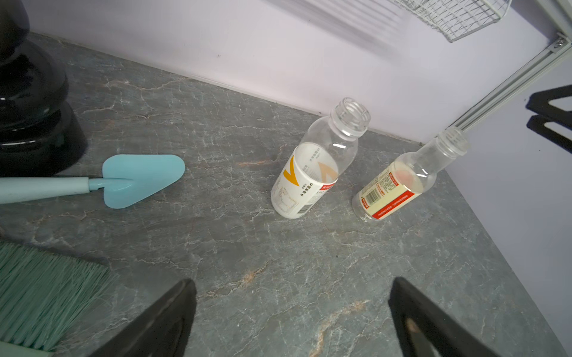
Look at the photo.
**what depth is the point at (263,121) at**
About 42.8 centimetres.

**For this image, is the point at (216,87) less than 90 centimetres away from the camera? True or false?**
True.

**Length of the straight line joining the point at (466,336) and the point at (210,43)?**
About 50.5 centimetres.

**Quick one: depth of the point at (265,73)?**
About 47.2 centimetres.

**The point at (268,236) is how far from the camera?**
About 29.3 centimetres.

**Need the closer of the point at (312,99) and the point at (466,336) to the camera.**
The point at (466,336).

